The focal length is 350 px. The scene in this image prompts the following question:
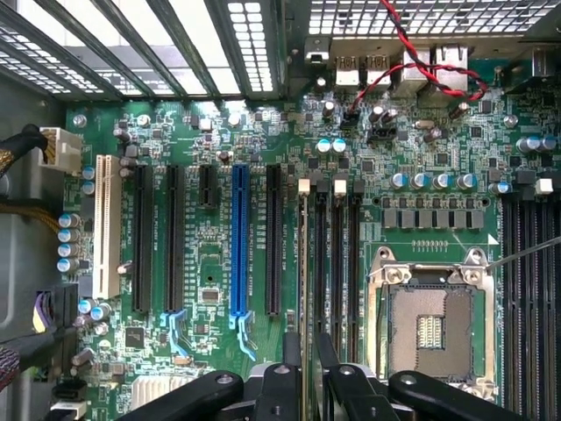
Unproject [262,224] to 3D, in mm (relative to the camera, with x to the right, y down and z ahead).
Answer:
(-11, 6, 216)

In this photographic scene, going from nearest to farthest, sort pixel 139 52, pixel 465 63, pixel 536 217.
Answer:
pixel 139 52 → pixel 465 63 → pixel 536 217

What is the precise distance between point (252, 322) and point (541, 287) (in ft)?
0.582

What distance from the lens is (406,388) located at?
0.093m

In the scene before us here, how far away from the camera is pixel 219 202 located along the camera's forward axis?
218 millimetres

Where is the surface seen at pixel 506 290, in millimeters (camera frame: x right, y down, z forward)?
(138, 46, 208)

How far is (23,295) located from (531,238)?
30.3 cm

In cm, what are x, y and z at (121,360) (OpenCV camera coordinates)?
(-10.0, 9.2, 21.6)

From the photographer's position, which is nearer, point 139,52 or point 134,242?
point 139,52

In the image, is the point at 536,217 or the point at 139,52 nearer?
the point at 139,52

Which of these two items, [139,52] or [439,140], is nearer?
[139,52]

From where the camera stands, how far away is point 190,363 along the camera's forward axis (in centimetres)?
21.5

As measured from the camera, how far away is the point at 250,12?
129 millimetres

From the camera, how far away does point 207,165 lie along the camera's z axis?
0.212 metres

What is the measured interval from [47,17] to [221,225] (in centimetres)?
13.1

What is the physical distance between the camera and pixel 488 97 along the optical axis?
0.213 metres

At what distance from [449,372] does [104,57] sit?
258 millimetres

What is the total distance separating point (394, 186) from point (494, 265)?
0.072 meters

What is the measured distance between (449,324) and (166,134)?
21.2 cm

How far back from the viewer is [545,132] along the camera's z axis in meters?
0.211

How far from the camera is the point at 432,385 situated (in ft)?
0.304

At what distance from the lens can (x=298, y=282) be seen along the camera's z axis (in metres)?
0.213

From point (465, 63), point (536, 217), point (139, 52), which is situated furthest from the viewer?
point (536, 217)
